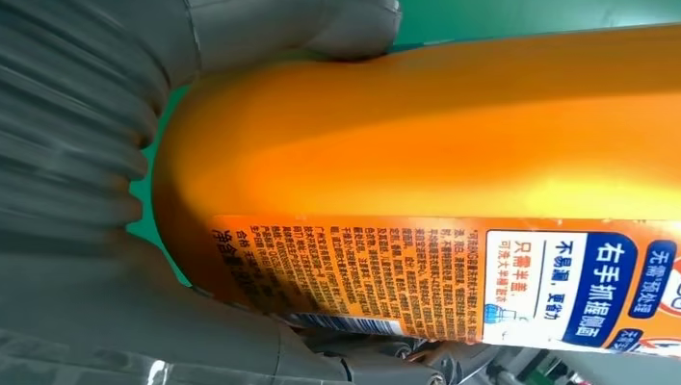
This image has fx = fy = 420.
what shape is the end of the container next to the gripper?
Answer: it's rounded, with smoothly curved corners.
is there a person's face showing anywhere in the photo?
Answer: no, there's no face in view.
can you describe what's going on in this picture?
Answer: a dark grey gripper with ribbed, flexible-looking parts is around the end of a big orange bottle lying sideways across the view. the bottle has a label covered in chinese text, with blue and white panels and part of a barcode. there's a green surface behind it and some blurry clutter in the lower right.
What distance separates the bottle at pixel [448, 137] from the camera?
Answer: 8.3 centimetres.
